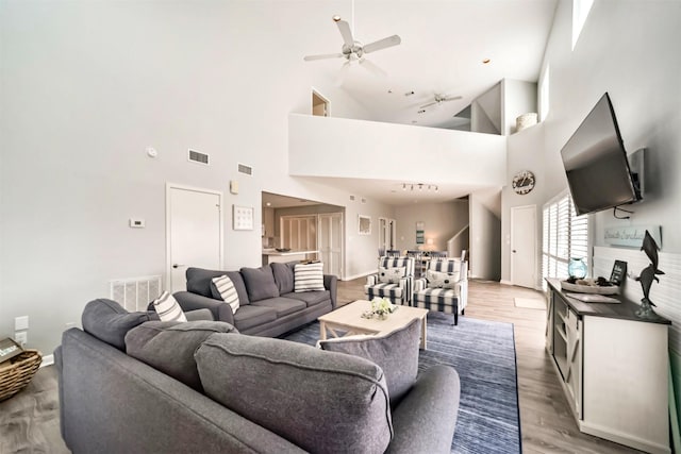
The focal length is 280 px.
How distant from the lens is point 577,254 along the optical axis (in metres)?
3.95

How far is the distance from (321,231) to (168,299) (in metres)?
6.44

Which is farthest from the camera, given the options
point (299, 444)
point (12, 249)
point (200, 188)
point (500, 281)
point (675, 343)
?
point (500, 281)

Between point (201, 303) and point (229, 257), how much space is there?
202 centimetres

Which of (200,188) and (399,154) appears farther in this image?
(399,154)

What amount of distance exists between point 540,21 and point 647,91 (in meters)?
4.44

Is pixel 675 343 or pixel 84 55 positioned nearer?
pixel 675 343

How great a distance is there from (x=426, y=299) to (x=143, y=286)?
375 cm

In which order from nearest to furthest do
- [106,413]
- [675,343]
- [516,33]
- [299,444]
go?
[299,444] → [106,413] → [675,343] → [516,33]

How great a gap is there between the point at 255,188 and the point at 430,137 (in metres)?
4.18

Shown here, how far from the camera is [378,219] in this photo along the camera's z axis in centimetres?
1026

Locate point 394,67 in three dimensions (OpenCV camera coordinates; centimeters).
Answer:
(128, -381, 674)

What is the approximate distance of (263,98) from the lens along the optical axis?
210 inches

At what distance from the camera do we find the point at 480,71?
23.1 ft

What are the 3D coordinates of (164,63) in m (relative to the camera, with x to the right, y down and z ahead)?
(-2.33, -2.17, 3.74)

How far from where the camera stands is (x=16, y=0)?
2617mm

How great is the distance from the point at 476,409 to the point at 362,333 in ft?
3.55

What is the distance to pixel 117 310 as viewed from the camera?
1566 millimetres

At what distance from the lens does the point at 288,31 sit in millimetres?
5500

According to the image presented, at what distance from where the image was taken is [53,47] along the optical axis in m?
2.83

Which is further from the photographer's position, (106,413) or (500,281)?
(500,281)

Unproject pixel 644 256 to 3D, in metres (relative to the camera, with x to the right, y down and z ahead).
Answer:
(2.24, 0.22, 2.08)

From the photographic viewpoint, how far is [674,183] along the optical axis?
1857mm
